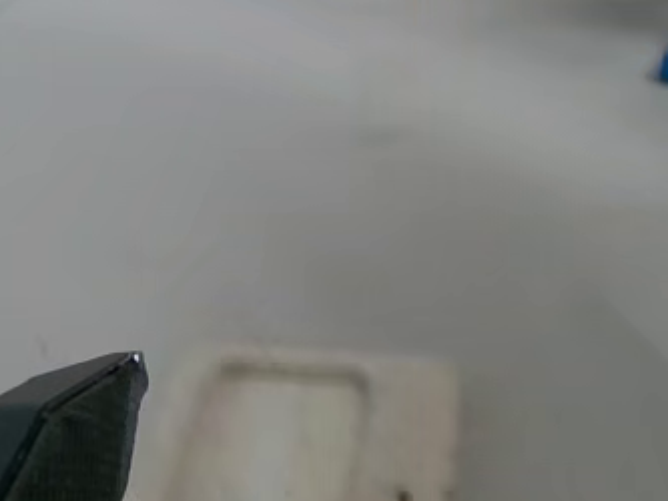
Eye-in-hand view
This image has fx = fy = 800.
Measured from the camera, the farther of the spot at (424, 419) and the spot at (85, 439) is the spot at (424, 419).
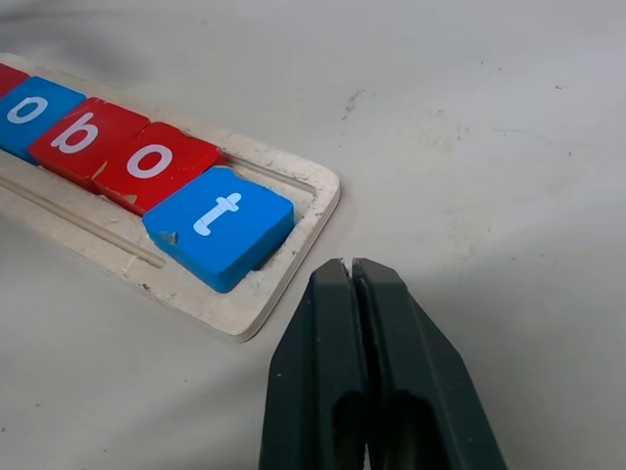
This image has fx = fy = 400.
Measured from the camera, the farther of the spot at (71, 133) and the spot at (495, 50) is the spot at (495, 50).
